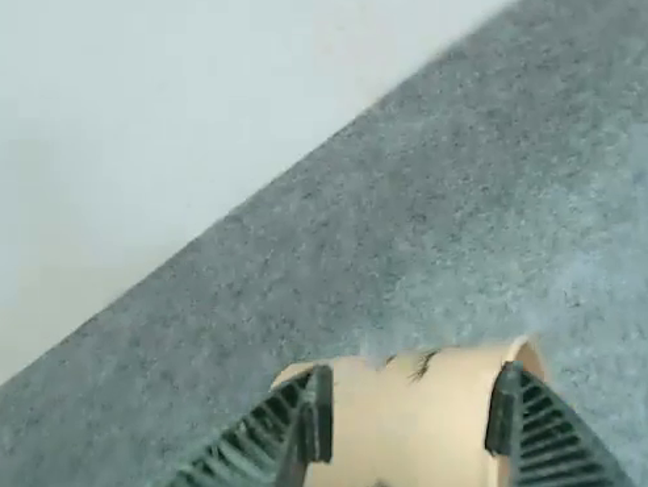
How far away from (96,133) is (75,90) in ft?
0.092

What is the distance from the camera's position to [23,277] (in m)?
0.386

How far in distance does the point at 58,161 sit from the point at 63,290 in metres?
0.092

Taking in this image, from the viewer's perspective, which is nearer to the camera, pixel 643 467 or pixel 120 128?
pixel 643 467

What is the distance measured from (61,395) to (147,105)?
188 mm

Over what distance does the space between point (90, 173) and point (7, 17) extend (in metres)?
0.096

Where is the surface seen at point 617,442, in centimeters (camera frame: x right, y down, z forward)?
(12.1, 8.2, 23.6)

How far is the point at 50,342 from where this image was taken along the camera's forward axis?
42.1cm

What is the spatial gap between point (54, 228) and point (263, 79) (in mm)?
164

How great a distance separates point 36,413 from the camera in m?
0.382

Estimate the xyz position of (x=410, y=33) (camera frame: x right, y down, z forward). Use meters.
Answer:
(0.067, -0.160, 0.457)

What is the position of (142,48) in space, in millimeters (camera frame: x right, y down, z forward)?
(-105, -113, 358)

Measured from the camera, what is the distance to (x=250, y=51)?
39.5 centimetres

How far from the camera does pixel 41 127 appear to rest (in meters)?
0.349

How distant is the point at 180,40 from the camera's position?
1.206 ft

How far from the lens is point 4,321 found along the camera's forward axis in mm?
395

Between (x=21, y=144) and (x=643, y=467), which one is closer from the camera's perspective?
(x=643, y=467)

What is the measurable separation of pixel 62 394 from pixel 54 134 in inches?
6.25

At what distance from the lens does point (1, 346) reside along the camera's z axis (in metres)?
0.403

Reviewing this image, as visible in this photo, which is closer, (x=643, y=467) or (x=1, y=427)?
(x=643, y=467)

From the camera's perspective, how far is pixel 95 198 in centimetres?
38.7
